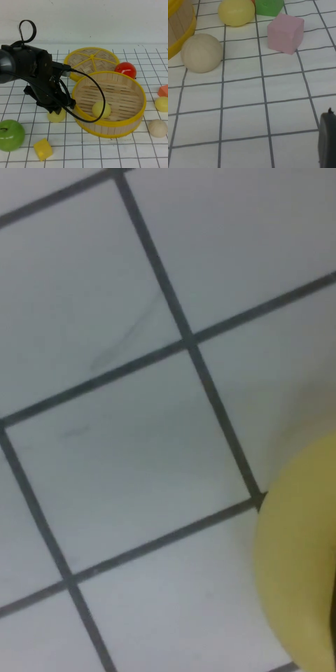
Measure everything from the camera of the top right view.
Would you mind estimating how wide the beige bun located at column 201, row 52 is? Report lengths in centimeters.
5.0 cm

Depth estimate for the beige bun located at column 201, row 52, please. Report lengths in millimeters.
306 mm

